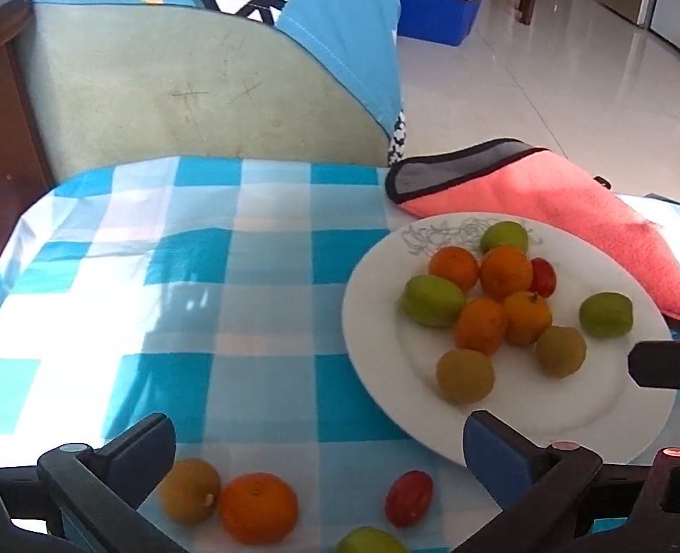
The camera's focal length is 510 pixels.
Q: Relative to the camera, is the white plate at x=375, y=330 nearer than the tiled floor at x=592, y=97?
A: Yes
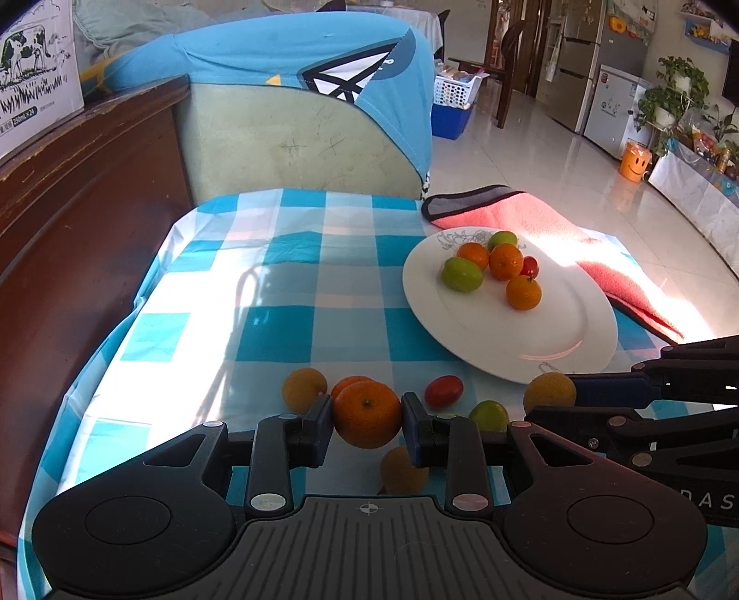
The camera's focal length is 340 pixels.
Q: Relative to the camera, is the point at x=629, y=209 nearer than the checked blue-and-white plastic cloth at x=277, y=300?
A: No
